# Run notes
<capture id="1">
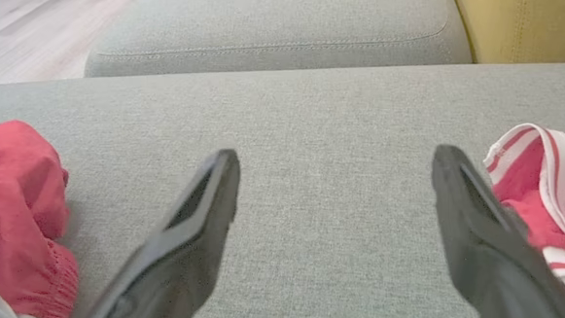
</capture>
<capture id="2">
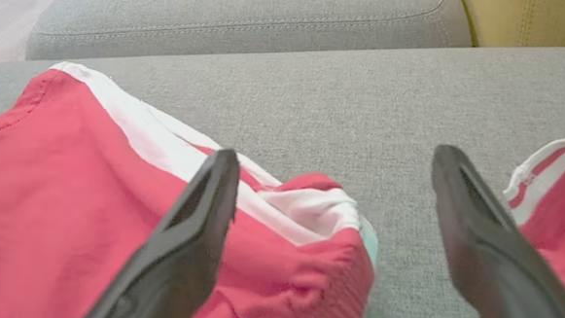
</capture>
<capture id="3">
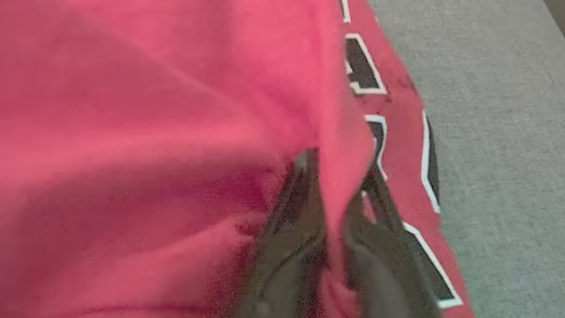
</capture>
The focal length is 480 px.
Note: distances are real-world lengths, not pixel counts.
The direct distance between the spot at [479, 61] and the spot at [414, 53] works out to 33 mm.
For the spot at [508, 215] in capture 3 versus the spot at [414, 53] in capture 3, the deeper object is the spot at [414, 53] in capture 3.
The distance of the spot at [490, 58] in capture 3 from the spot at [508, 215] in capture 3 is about 79 mm.
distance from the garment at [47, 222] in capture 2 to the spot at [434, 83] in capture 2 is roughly 240 mm
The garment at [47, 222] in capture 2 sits 218 mm from the camera.
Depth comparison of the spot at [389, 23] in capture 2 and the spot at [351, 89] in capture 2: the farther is the spot at [389, 23] in capture 2.
